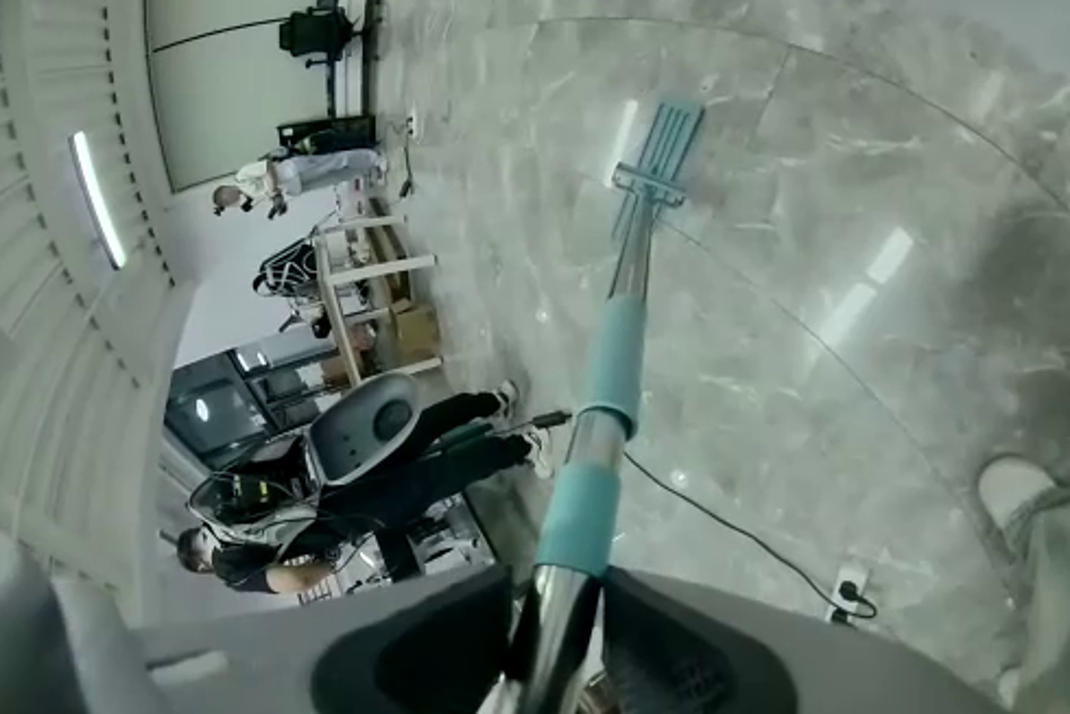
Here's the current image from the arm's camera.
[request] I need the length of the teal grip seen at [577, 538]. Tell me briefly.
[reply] About 1.4 inches, I think.
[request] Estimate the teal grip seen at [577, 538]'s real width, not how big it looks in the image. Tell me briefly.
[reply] About 0.9 inches, judging by the image.
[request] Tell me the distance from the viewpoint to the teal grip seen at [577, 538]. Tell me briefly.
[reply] I'd say 4.2 inches.
